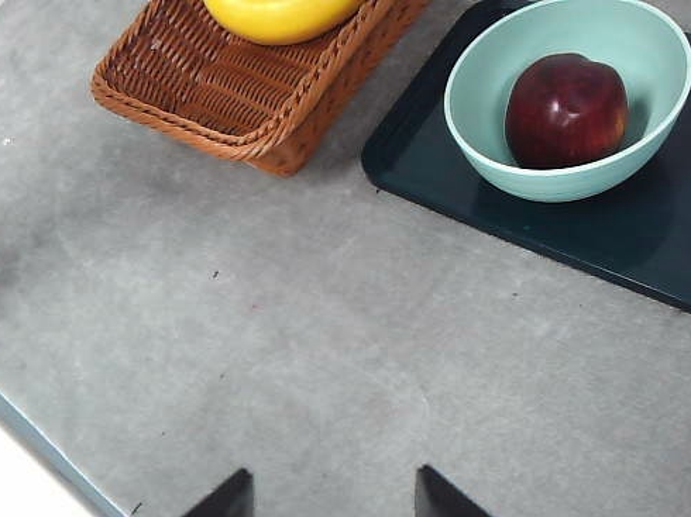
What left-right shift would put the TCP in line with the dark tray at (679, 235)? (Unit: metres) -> right 0.179m
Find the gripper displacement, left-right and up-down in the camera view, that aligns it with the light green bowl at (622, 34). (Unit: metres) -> right 0.157m; up 0.100m
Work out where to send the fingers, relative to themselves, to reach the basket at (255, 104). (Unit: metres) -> left 0.056m; up 0.061m; forward 0.402m
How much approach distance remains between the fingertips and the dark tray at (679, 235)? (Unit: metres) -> 0.222m
